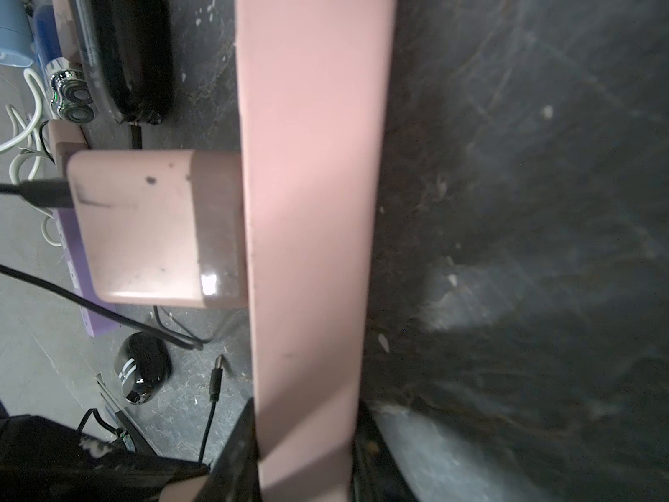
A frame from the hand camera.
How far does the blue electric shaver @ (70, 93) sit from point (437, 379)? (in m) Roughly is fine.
0.30 metres.

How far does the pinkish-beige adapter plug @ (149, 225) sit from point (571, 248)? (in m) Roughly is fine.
0.10 metres.

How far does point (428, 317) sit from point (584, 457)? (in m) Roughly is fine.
0.05 metres.

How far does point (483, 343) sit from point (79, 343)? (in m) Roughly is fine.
0.86 metres.

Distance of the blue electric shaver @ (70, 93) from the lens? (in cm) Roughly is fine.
20 centimetres.

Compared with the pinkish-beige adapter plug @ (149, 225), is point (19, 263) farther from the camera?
Yes.

